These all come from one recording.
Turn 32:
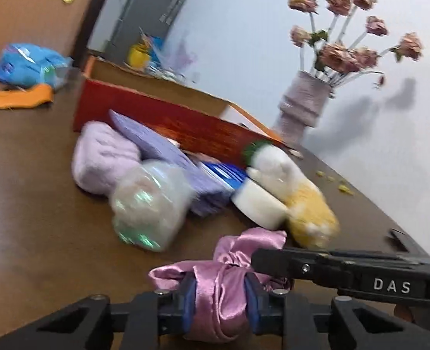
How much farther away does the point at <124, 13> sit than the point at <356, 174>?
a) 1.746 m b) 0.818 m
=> a
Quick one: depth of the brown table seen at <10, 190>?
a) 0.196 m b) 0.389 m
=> a
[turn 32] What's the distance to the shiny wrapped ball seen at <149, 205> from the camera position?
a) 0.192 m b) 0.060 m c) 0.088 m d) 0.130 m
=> a
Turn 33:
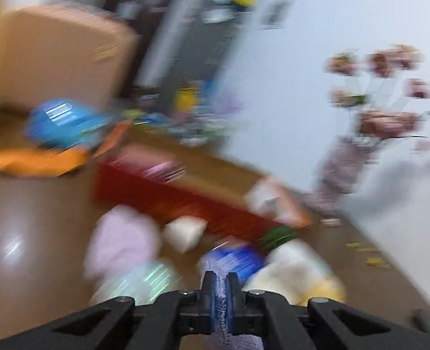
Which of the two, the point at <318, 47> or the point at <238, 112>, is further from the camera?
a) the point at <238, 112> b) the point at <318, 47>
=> a
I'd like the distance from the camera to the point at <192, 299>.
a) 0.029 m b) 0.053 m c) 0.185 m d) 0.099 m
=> d
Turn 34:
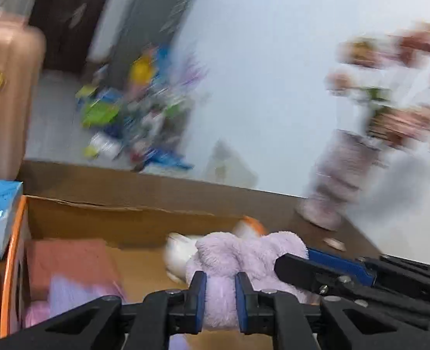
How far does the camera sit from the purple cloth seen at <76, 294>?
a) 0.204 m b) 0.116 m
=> a
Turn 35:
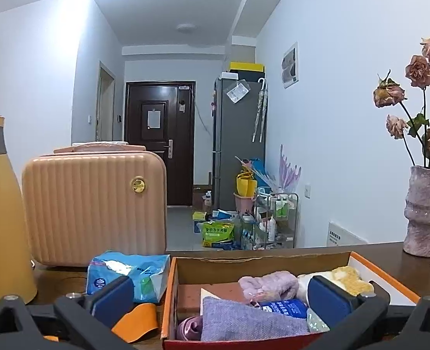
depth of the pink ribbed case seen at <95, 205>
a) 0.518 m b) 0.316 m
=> a
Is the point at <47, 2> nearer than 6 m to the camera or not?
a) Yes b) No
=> a
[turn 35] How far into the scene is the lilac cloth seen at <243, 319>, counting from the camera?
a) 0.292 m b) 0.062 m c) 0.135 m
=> a
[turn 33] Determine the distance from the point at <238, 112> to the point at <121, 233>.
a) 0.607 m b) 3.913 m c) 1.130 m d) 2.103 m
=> d
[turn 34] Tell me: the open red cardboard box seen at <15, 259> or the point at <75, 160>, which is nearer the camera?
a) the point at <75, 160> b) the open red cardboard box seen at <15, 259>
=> b
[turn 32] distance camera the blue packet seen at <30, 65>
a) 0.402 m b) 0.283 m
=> a
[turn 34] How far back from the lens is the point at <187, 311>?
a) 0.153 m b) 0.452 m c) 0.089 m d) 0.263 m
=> c
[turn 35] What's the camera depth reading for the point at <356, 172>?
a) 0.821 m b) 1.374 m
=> b
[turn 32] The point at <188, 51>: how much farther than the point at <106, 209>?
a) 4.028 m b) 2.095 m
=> b
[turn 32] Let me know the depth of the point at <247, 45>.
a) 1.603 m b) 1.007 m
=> a
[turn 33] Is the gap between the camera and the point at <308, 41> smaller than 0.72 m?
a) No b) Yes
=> a
